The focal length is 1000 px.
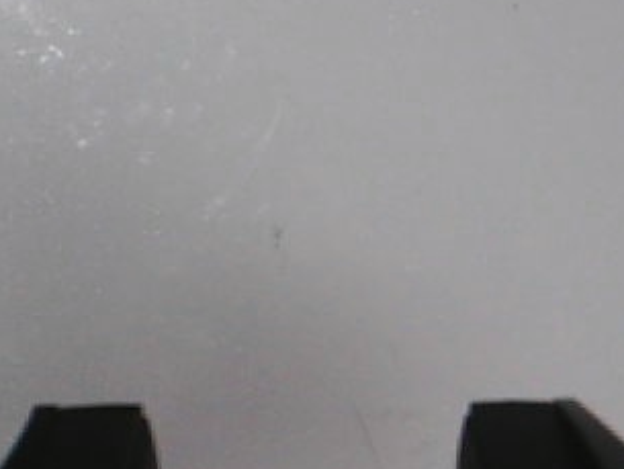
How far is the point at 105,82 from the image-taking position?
0.295 metres

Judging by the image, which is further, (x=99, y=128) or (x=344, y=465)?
(x=99, y=128)

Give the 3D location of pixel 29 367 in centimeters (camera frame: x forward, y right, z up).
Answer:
(27.0, -7.6, -3.6)

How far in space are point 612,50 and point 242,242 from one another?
0.426 feet

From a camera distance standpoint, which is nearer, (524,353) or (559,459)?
(559,459)

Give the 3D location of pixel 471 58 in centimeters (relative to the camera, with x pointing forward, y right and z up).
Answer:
(30.8, 4.9, 5.4)

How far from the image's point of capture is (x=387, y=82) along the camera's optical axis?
0.995 feet

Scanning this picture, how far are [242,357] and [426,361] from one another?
0.051 m

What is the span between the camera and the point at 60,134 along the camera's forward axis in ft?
0.950

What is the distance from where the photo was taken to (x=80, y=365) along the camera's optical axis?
0.271 metres

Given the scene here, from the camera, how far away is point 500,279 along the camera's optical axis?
0.946ft

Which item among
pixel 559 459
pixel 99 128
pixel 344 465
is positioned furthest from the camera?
pixel 99 128

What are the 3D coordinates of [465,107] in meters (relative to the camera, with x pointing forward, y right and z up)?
(0.303, 0.046, 0.038)

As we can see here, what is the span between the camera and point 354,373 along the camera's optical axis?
27.7 cm

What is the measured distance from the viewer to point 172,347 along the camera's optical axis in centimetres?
27.5

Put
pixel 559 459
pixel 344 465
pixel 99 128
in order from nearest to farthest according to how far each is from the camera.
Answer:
pixel 559 459 → pixel 344 465 → pixel 99 128

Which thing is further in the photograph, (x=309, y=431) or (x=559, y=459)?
(x=309, y=431)

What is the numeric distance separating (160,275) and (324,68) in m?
0.080

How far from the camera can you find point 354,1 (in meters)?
0.311

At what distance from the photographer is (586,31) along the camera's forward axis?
31.4 cm

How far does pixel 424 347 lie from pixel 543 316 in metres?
0.035

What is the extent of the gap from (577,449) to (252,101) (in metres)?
0.211

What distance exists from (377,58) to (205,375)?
0.357 ft
